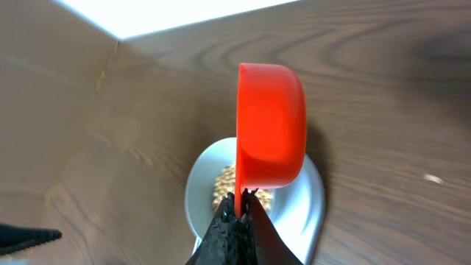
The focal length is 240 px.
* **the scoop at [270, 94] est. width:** 2.8 cm.
